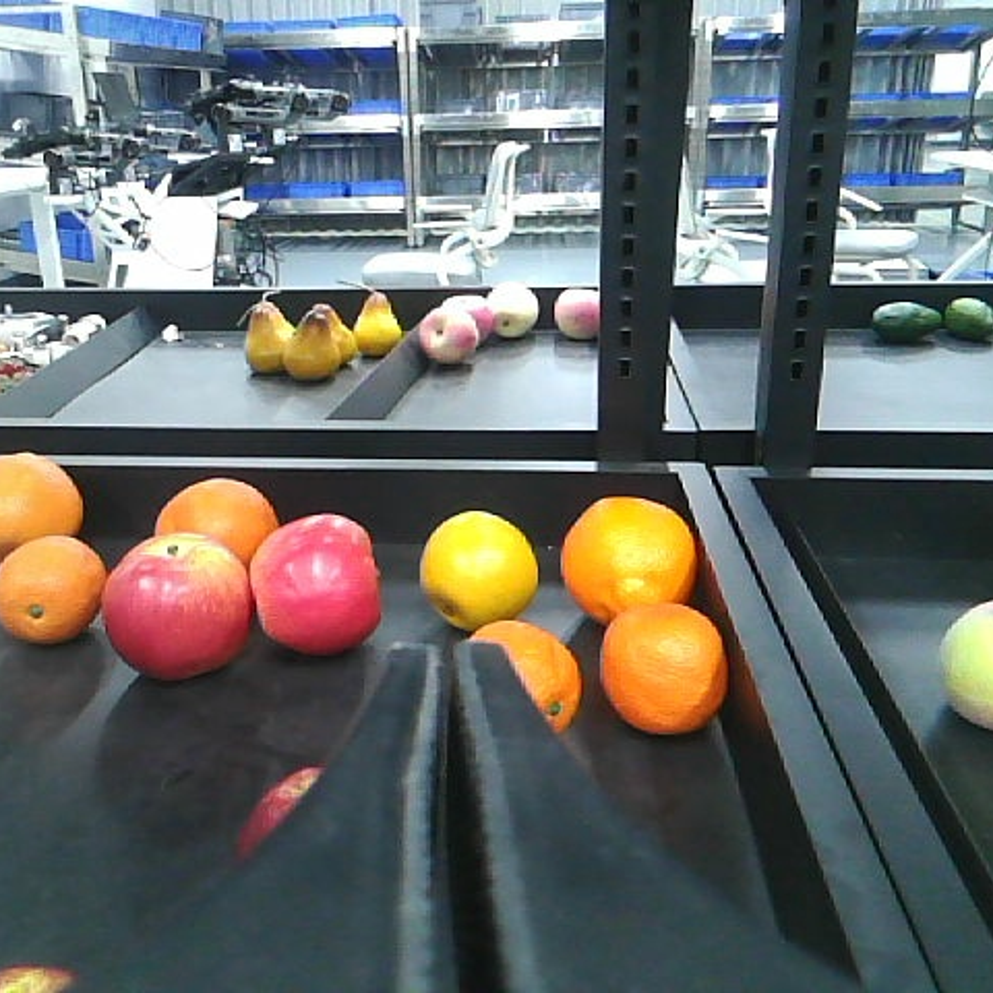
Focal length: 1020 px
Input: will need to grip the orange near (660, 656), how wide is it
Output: 7.0 cm.
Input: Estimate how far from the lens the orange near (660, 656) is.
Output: 57.4 cm.
